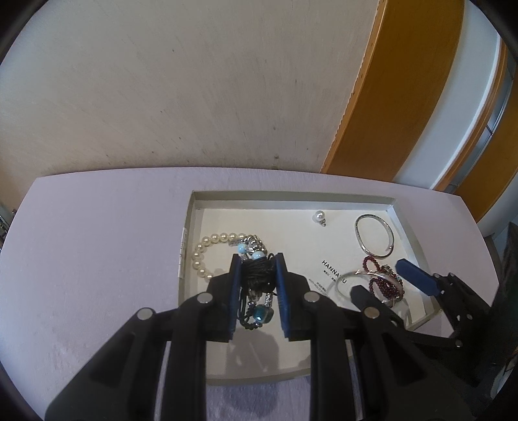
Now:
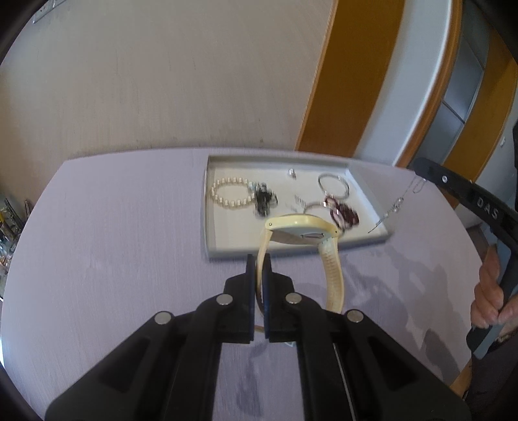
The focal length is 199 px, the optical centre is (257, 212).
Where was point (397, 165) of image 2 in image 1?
[436, 189]
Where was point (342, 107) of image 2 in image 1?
[391, 117]
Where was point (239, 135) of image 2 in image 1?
[245, 150]
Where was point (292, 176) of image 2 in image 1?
[320, 221]
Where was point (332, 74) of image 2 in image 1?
[384, 69]
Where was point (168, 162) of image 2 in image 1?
[141, 192]
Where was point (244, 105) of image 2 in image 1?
[251, 106]
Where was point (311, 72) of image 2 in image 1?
[354, 62]
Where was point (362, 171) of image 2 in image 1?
[404, 204]
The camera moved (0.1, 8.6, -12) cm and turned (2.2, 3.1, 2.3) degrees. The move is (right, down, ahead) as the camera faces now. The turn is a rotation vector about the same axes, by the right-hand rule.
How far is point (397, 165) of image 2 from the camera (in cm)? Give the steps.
In image 1: (436, 189)
Lens distortion: too large to triangulate
Depth by eye ~ 51.8 cm
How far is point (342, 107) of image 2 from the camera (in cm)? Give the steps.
In image 1: (391, 117)
Lens distortion: too large to triangulate
Depth by eye ~ 36.2 cm
